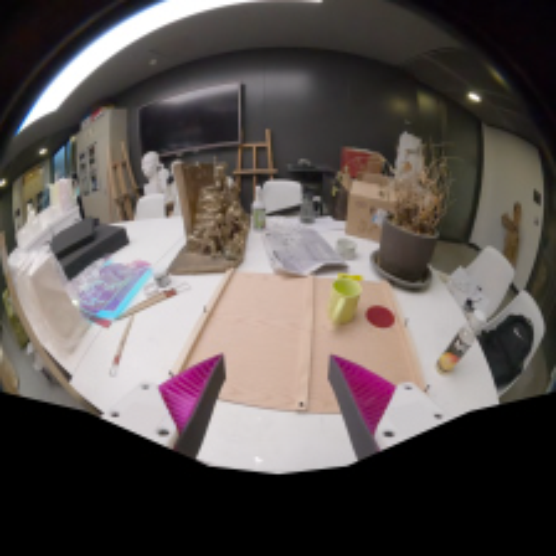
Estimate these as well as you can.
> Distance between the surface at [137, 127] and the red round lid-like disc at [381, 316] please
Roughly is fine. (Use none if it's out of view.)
3441 millimeters
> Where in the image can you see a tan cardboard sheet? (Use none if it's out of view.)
[251, 333]
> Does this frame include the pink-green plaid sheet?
no
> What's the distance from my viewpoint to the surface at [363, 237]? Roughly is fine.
1020 millimeters
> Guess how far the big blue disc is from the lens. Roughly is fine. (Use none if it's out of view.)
none
